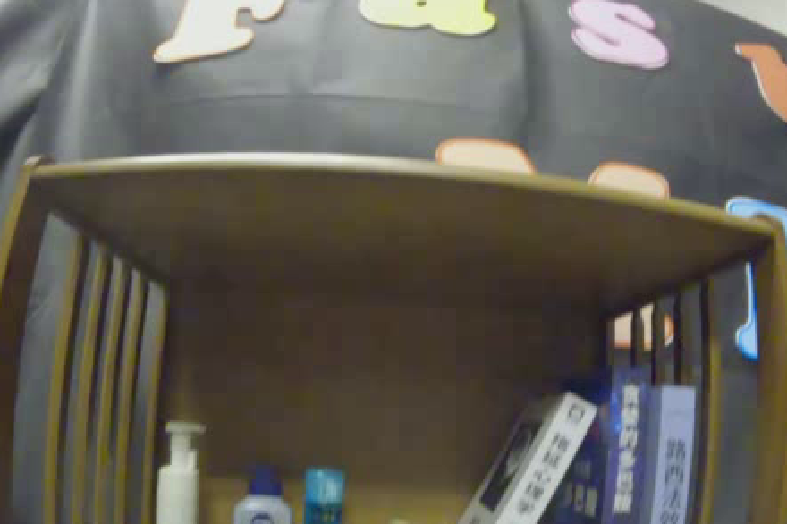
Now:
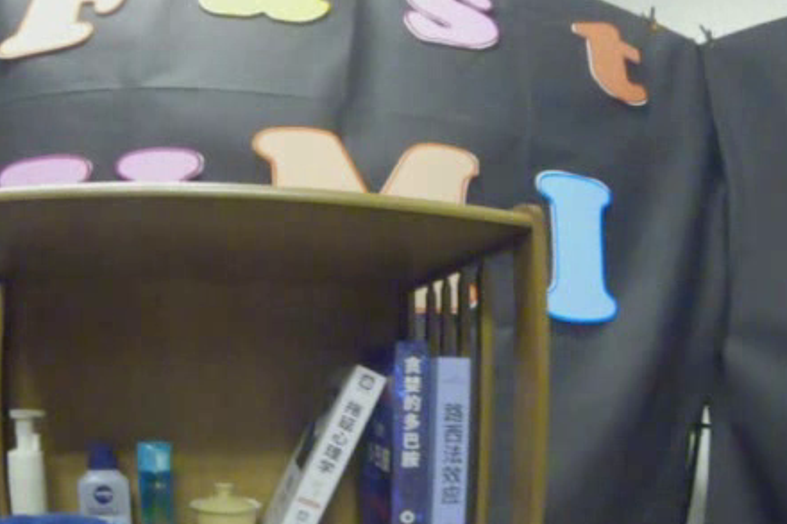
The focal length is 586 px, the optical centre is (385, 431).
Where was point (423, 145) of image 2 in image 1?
[610, 164]
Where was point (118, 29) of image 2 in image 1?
[280, 36]
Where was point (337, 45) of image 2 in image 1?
[509, 59]
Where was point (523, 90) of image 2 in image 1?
[701, 112]
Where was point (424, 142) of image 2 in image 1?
[611, 161]
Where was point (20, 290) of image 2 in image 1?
[185, 296]
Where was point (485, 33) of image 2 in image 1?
[654, 52]
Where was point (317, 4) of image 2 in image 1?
[482, 17]
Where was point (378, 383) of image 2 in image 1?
[588, 414]
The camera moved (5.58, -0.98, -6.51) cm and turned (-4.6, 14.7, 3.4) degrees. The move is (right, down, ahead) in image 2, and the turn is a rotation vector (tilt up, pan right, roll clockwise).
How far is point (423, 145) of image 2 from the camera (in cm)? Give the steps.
Same point in image 1: (610, 164)
Lens distortion: too large to triangulate
Depth by eye ≈ 88.4 cm
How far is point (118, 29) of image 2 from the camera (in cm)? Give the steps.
Same point in image 1: (280, 36)
Lens distortion: too large to triangulate
Depth by eye ≈ 72.9 cm
